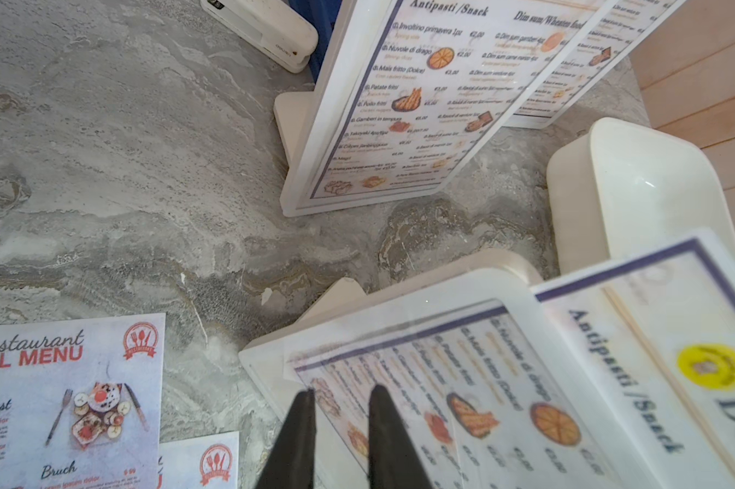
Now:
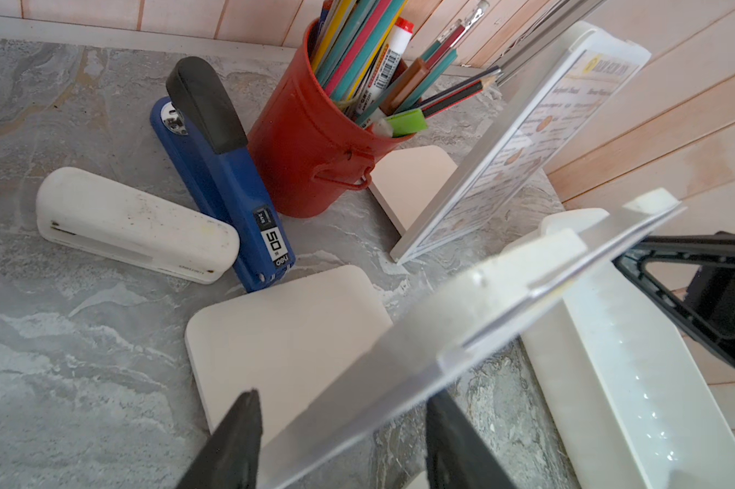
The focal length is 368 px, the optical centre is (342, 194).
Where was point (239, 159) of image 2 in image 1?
out of view
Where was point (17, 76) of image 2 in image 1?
out of view
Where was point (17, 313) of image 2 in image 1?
[182, 44]
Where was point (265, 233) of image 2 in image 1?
hidden
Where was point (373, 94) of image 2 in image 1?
out of view
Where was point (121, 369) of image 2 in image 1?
[231, 97]
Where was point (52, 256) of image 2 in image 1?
[204, 21]
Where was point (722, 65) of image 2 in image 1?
out of view
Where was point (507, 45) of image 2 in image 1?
out of view
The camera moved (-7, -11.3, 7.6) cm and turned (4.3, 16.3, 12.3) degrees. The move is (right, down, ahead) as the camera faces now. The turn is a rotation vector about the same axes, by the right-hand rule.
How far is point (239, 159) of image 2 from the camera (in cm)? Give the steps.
In image 1: out of view, so can't triangulate
Estimated depth ≈ 23.9 cm
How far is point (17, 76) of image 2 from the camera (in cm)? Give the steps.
In image 1: out of view, so can't triangulate
Estimated depth ≈ 23.2 cm
